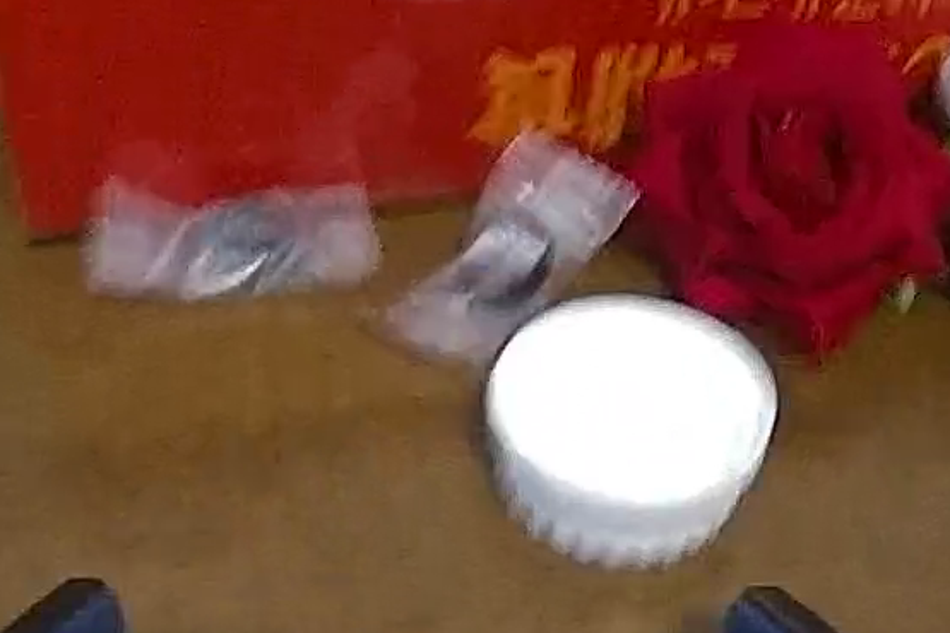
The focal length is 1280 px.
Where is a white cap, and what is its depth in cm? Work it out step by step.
Position in the image: (629, 426)
Edge pixels: (490, 367), (748, 489)
Apparent size = sqrt((748 - 490)^2 + (489 - 367)^2) = 285 px
True size: about 4.1 cm
Distance = focal length * true size / apparent size = 1280 * 4.1 / 285 = 18.4 cm
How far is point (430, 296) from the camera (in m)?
0.220
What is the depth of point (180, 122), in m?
0.222
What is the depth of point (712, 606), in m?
0.174
